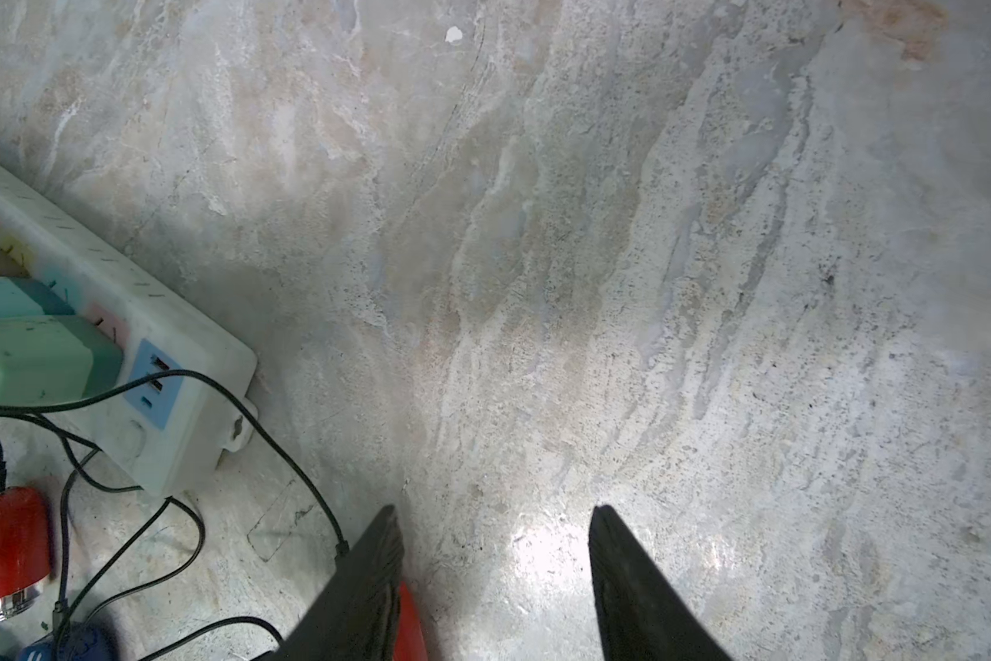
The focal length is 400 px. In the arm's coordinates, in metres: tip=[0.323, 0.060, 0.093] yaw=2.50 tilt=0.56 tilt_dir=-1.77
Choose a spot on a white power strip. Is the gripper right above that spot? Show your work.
White power strip: pixel (163, 429)
Spot straight below the gripper: (540, 430)
Offset right in the picture ≈ -0.189 m
Offset up in the picture ≈ -0.006 m
Picture right, in the arm's axes = (cos(yaw), sin(yaw)) = (cos(2.50), sin(2.50)) = (-0.801, 0.598)
Picture up, in the arm's axes = (-sin(yaw), cos(yaw)) = (-0.598, -0.801)
Move = offset right × picture right + offset up × picture up = -0.189 × (-0.801, 0.598) + (-0.006) × (-0.598, -0.801) = (0.155, -0.108) m
New position = tip + move = (0.323, 0.060) + (0.155, -0.108) = (0.478, -0.048) m
Distance to move = √(0.155² + (-0.108)²) = 0.189 m
Lined up (within 0.02 m)? 0.189 ≥ 0.02, so no
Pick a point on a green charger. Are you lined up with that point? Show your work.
Green charger: pixel (41, 360)
Spot straight below the gripper: (540, 430)
Offset right in the picture ≈ -0.220 m
Offset up in the picture ≈ 0.028 m
Picture right, in the arm's axes = (cos(yaw), sin(yaw)) = (cos(2.50), sin(2.50)) = (-0.801, 0.598)
Picture up, in the arm's axes = (-sin(yaw), cos(yaw)) = (-0.598, -0.801)
Move = offset right × picture right + offset up × picture up = -0.220 × (-0.801, 0.598) + 0.028 × (-0.598, -0.801) = (0.159, -0.154) m
New position = tip + move = (0.323, 0.060) + (0.159, -0.154) = (0.482, -0.094) m
Distance to move = √(0.159² + (-0.154)²) = 0.221 m
Lined up (within 0.02 m)? 0.221 ≥ 0.02, so no
